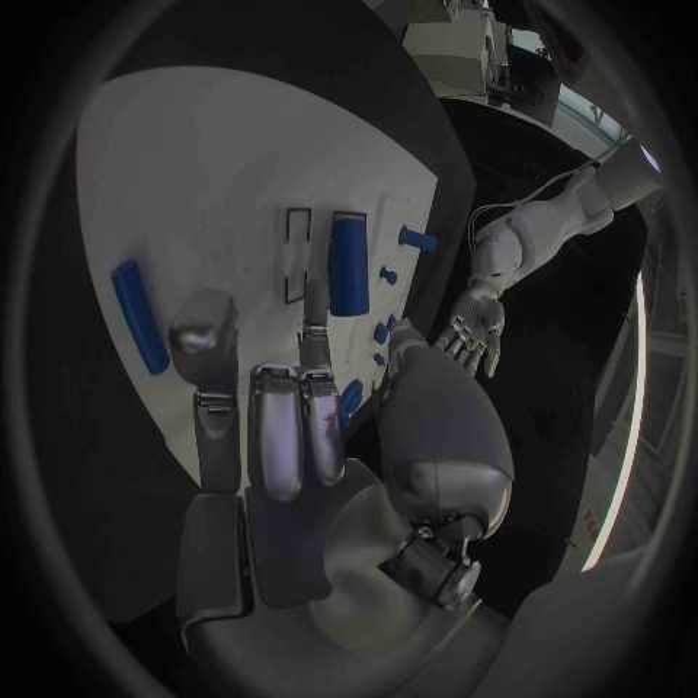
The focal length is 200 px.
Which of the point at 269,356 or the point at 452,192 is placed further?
the point at 452,192

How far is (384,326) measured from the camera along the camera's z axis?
0.29 meters

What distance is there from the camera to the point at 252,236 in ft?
0.36

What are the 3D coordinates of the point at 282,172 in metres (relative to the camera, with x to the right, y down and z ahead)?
(-0.039, -0.091, 0.103)

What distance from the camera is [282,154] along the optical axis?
0.10 meters

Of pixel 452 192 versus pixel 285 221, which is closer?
pixel 285 221

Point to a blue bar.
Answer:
(140, 314)

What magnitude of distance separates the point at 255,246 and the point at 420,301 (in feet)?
1.35

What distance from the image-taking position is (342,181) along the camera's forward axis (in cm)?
13.7

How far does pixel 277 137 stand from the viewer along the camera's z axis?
88 mm

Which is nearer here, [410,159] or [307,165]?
[307,165]

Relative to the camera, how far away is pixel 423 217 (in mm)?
267

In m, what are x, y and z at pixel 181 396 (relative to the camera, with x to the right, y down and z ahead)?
(-0.118, 0.028, 0.111)

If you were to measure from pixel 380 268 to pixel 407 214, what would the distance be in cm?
7.5

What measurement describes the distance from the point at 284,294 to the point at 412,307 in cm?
32.6

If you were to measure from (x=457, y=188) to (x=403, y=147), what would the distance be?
276mm

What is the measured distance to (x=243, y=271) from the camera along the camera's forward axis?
0.378 ft

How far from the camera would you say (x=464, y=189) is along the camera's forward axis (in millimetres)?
380
